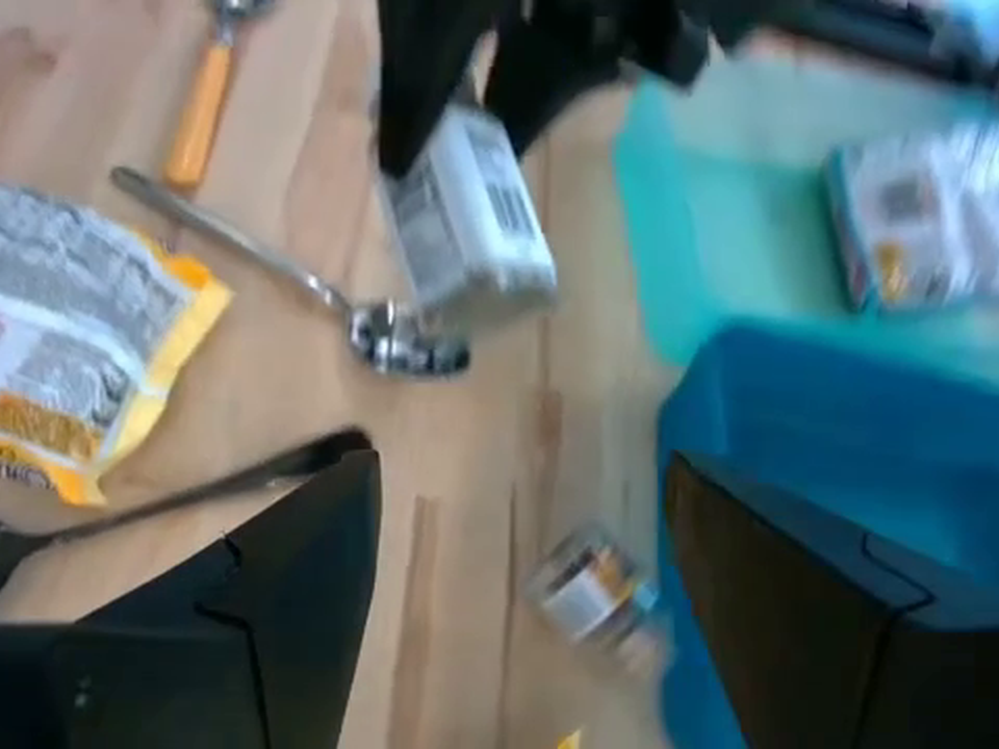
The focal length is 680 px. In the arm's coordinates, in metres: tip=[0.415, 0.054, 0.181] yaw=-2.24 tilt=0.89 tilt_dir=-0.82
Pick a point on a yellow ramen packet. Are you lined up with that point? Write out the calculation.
Yellow ramen packet: pixel (9, 319)
Spot straight below the gripper: (410, 647)
Error right in the picture ≈ -0.160 m
Error up in the picture ≈ 0.101 m
Picture right, in the arm's axes = (cos(yaw), sin(yaw)) = (cos(-2.24), sin(-2.24)) = (-0.620, -0.784)
Picture up, in the arm's axes = (-sin(yaw), cos(yaw)) = (0.784, -0.620)
Move = error right × picture right + error up × picture up = -0.160 × (-0.620, -0.784) + 0.101 × (0.784, -0.620) = (0.178, 0.063) m
New position = tip + move = (0.415, 0.054) + (0.178, 0.063) = (0.593, 0.117) m
Distance to move = √(0.178² + 0.063²) = 0.189 m
Lined up (within 0.02 m)? 0.189 ≥ 0.02, so no
